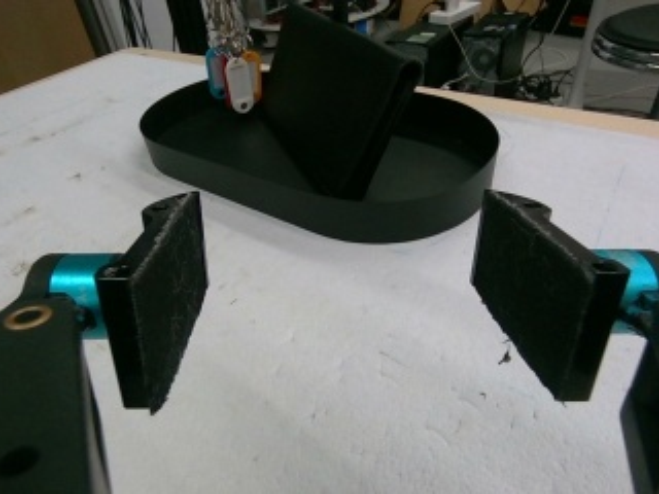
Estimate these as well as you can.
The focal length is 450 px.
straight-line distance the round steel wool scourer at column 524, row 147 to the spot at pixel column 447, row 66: Round steel wool scourer not visible
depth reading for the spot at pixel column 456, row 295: 23.1 cm
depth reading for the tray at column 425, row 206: 25.1 cm
